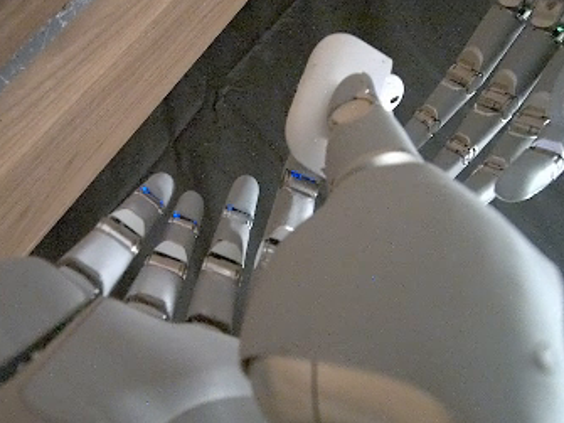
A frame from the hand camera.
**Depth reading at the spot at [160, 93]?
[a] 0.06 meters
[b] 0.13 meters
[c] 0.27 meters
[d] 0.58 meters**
d

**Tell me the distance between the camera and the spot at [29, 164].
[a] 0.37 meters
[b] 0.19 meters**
a

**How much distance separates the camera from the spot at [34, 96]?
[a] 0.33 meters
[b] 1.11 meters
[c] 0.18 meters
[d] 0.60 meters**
a

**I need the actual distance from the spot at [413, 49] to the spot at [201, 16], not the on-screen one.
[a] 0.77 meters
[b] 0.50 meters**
b

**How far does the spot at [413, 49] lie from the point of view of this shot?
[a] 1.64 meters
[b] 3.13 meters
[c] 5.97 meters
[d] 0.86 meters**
d

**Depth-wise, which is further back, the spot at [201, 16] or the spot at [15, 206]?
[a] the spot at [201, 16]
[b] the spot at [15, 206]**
a

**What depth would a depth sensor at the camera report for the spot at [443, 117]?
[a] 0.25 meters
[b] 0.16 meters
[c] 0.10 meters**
a

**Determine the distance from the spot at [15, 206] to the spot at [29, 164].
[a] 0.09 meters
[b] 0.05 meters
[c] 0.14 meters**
b

